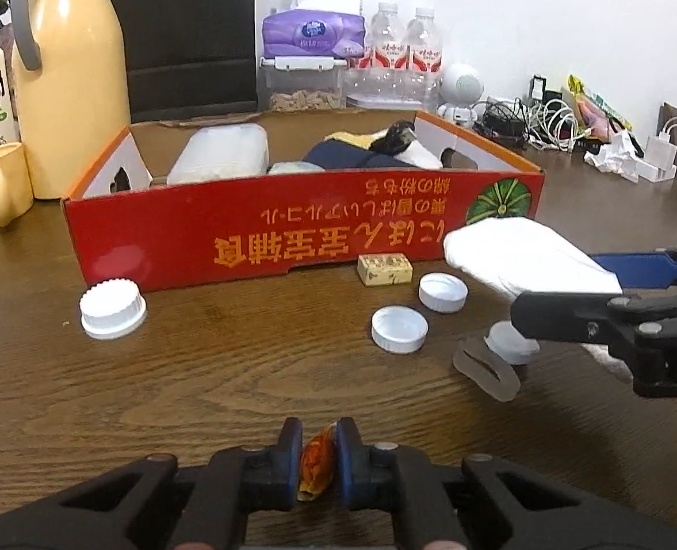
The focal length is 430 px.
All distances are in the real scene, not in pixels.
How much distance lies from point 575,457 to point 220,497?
16.6 cm

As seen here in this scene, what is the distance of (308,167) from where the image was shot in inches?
11.86

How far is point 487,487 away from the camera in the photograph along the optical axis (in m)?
0.076

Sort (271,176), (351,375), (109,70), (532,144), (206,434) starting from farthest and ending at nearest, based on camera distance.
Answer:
1. (532,144)
2. (109,70)
3. (271,176)
4. (351,375)
5. (206,434)

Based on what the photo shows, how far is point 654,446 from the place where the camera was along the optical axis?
0.165 meters

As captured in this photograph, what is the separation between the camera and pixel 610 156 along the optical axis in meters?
0.633

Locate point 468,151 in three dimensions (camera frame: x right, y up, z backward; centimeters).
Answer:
(12.3, 11.9, -38.6)

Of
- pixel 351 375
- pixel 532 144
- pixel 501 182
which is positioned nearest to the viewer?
pixel 351 375

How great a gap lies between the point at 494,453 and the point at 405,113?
1.325 ft

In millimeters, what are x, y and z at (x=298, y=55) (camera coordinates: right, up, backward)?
(-51, 298, -527)

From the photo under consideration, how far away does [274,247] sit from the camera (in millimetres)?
264

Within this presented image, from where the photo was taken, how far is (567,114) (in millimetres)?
720

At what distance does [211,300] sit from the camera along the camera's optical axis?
9.94 inches

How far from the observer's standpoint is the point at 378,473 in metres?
0.096

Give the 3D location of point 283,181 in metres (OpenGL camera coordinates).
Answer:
(-0.031, 0.054, -0.241)

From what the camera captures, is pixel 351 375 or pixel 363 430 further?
pixel 351 375

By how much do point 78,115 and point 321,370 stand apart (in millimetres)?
391

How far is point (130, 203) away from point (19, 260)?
17.5 cm

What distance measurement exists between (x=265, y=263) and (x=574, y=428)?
20.2 centimetres

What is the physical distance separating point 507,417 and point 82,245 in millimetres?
251

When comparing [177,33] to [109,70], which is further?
[177,33]

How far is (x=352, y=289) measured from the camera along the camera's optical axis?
0.270 meters

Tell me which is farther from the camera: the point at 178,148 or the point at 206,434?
the point at 178,148
